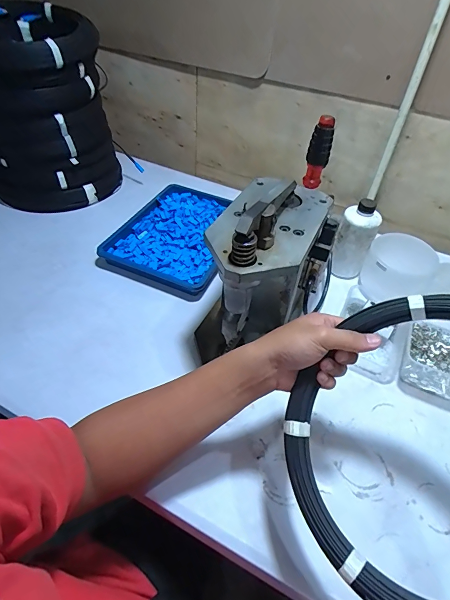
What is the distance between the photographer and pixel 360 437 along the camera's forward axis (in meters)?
0.517

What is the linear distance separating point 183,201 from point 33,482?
27.18 inches

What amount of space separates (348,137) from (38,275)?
772 mm

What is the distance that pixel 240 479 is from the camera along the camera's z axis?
462 millimetres

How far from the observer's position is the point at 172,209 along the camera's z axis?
835 millimetres

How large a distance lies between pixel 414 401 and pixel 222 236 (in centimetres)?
40.3

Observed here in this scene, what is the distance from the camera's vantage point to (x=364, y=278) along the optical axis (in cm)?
74.0

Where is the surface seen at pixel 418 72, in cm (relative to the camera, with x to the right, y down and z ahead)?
(36.8, -43.3, 67.6)

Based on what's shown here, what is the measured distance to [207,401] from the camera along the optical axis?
0.387m

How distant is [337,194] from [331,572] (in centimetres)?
83.8

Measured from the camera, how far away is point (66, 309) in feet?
2.068

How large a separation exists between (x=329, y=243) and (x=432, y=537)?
1.361ft

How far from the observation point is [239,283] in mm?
433

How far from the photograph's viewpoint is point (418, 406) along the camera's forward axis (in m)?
0.561

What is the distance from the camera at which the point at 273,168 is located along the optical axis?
1022 millimetres

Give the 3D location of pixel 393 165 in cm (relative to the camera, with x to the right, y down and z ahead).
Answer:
(41.1, -32.9, 86.8)

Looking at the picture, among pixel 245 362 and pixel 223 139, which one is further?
pixel 223 139

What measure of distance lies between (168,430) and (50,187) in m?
0.648

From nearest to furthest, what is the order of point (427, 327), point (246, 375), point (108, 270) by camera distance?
point (246, 375) < point (427, 327) < point (108, 270)

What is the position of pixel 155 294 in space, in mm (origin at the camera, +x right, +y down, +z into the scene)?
(-133, -10, 681)

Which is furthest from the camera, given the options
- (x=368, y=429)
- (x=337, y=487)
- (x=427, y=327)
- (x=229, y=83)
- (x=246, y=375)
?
(x=229, y=83)

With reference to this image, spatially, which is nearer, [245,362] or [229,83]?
[245,362]

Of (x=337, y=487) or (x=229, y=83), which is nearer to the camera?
(x=337, y=487)
